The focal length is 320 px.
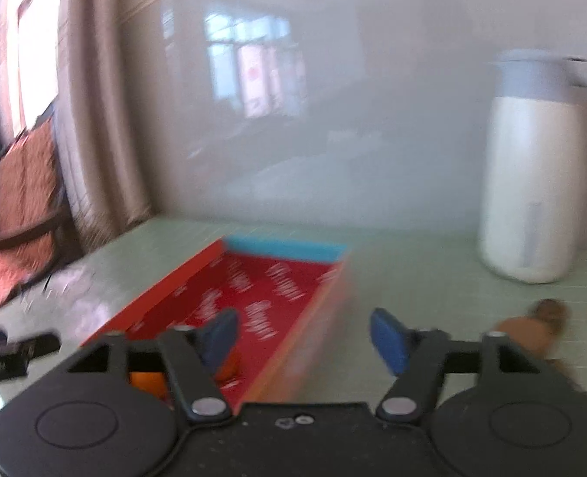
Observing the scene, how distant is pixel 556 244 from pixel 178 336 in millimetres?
378

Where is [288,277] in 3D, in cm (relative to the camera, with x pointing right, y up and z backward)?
(-0.6, -4.7, -38.6)

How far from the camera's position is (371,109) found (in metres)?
0.444

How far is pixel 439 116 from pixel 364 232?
0.215 m

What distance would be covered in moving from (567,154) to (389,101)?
26.3 cm

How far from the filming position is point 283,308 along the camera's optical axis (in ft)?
1.146

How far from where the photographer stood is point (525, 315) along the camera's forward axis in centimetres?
26.4

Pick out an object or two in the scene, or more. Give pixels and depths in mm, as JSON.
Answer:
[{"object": "box", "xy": [269, 289], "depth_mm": 384}, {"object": "white jug", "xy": [534, 187], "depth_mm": 267}]

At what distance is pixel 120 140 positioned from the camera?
662mm

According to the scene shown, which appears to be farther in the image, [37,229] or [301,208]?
[37,229]

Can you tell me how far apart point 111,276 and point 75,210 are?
0.374m

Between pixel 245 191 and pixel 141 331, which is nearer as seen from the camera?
pixel 141 331

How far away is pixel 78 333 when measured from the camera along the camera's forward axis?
1.086 ft

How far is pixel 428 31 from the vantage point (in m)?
0.353

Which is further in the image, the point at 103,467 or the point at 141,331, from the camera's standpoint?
the point at 141,331

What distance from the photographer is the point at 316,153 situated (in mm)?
516

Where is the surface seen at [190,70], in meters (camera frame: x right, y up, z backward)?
(-0.214, 0.341, -0.572)

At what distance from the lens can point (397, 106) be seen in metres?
0.424
